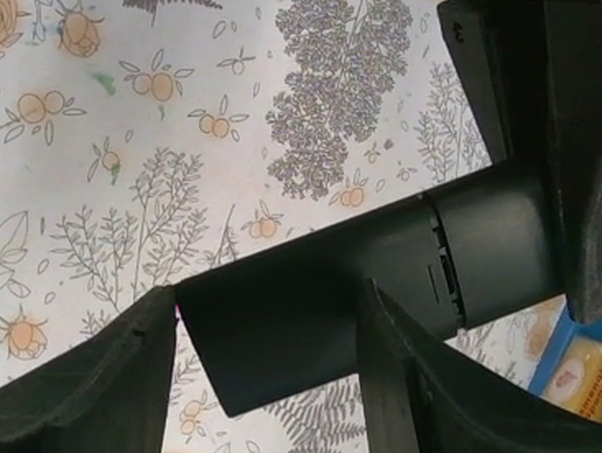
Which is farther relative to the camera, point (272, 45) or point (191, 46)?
point (272, 45)

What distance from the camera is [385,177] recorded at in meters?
0.387

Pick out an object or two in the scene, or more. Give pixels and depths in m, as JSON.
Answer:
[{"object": "long black remote control", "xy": [321, 308], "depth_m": 0.148}]

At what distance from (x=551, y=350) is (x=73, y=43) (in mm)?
403

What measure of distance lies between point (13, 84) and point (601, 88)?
0.768 feet

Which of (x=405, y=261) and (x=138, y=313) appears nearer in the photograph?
(x=138, y=313)

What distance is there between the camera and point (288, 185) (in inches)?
13.84

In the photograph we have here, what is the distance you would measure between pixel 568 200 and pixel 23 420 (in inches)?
4.68

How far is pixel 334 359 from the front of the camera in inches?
5.93

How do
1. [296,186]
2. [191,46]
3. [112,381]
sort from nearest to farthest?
1. [112,381]
2. [191,46]
3. [296,186]

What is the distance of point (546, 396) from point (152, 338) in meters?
0.432

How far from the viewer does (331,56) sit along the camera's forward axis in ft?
1.153

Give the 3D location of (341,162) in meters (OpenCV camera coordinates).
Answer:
(0.022, -0.036, 0.368)

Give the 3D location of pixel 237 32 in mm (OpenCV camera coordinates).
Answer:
(-32, -97, 319)

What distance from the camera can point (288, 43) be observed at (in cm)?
33.6

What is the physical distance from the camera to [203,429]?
0.351 meters

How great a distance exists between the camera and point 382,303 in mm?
130

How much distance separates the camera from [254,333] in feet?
0.483
